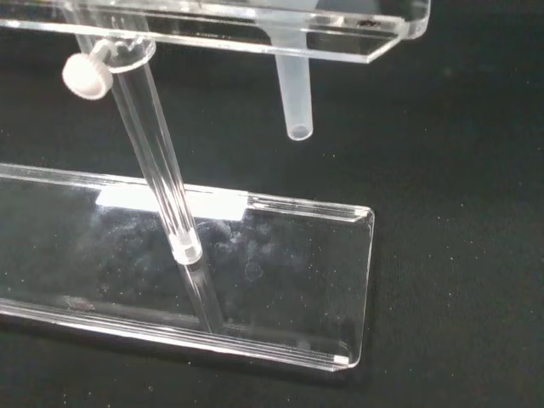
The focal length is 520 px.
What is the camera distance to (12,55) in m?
0.419

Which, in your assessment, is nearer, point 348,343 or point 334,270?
point 348,343

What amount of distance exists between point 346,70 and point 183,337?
234 mm

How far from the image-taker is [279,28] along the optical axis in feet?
0.397

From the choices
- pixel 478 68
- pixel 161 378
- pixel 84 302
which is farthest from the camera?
pixel 478 68

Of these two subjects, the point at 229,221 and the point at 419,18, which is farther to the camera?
the point at 229,221

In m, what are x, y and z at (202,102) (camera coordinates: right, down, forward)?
(-0.052, -0.074, 0.376)

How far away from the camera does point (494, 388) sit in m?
0.241

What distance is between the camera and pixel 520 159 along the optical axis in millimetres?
327

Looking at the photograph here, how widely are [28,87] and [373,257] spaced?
0.940ft

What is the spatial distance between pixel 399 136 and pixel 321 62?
0.314ft

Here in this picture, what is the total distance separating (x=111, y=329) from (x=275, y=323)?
0.084 meters

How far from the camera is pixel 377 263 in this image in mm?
284

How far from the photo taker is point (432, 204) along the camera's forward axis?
309 mm

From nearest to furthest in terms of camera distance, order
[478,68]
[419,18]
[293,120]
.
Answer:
[419,18]
[293,120]
[478,68]

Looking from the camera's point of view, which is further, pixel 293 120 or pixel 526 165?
pixel 526 165

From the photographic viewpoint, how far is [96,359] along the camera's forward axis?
0.258 metres

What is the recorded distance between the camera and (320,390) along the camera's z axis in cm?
24.3

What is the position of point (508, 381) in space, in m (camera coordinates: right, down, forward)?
(0.108, 0.082, 0.243)

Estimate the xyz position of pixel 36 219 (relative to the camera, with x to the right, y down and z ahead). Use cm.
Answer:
(-14.2, 0.9, 31.1)

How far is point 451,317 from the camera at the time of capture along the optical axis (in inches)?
10.37

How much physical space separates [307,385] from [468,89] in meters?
0.242

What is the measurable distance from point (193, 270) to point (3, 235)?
0.385ft
